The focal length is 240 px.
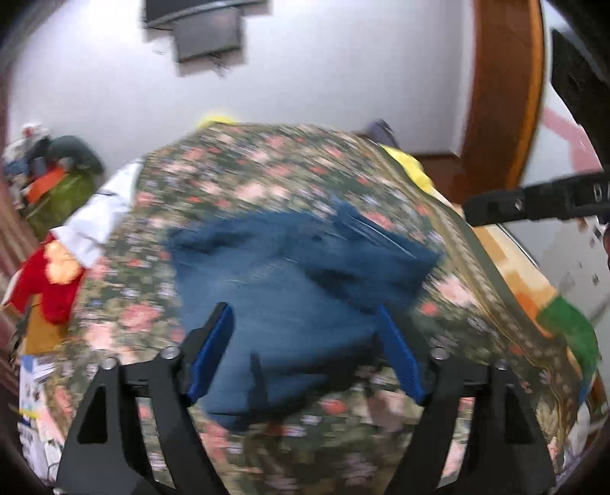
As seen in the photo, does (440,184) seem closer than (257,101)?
No

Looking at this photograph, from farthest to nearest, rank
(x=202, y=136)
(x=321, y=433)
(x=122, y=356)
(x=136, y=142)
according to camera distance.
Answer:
(x=136, y=142)
(x=202, y=136)
(x=122, y=356)
(x=321, y=433)

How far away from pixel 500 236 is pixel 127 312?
642 mm

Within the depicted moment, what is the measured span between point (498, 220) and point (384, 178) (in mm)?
400

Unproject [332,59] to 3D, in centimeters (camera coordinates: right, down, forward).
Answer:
(17.6, -121.3, 116.0)

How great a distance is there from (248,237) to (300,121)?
55.54 inches

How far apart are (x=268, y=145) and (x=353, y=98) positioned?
112.0cm

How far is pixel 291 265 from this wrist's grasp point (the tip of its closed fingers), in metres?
0.106

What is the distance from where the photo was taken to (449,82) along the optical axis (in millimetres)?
1392

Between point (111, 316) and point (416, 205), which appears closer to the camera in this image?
point (111, 316)

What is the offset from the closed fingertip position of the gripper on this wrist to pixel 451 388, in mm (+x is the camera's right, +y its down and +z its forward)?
(46, 11, -78)

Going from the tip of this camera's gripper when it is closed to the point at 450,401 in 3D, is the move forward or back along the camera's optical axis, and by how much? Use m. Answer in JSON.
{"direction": "back", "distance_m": 0.082}

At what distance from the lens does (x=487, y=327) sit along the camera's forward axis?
0.201m

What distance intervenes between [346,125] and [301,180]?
1.369m

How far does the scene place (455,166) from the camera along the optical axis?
182.9 cm

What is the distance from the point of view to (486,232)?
31.0cm

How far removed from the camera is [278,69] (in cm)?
113.7

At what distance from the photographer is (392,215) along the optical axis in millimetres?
369

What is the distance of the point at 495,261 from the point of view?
27.2 centimetres

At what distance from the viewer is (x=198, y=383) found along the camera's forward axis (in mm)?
62

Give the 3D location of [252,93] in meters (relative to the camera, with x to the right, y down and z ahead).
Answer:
(-0.330, -0.949, 1.203)

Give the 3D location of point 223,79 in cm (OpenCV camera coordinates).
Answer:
(-49.4, -100.3, 108.9)

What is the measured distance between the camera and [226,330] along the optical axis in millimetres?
98

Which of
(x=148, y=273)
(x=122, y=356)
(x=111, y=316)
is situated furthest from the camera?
(x=148, y=273)

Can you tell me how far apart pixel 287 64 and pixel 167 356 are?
157.8 centimetres

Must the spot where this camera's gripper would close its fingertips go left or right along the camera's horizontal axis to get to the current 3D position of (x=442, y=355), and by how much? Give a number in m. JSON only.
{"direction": "right", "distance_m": 0.051}

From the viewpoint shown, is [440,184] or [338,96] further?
[440,184]
